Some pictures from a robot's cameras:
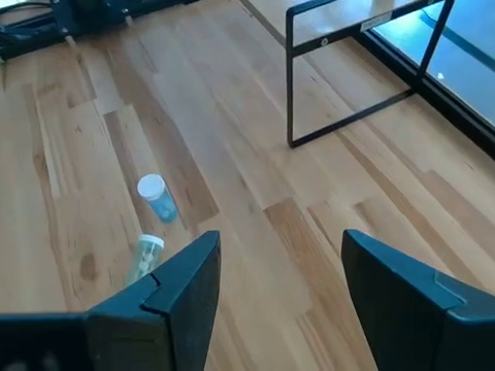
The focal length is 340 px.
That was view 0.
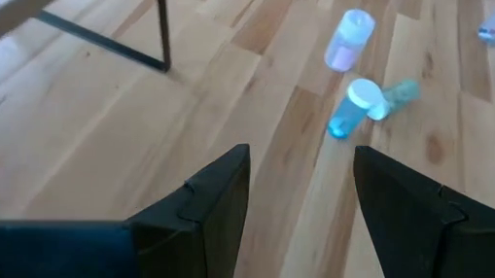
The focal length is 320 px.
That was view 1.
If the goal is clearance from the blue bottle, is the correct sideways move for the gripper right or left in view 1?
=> left
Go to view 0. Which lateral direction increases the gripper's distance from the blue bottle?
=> right
